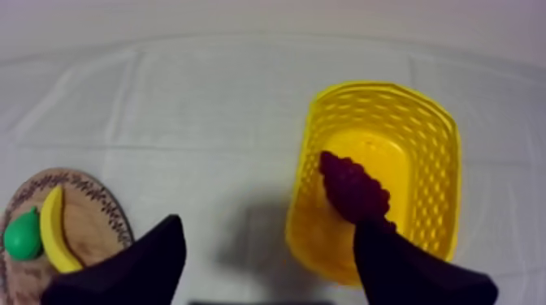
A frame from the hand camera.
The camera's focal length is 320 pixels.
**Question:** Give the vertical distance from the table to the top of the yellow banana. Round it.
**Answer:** about 0.03 m

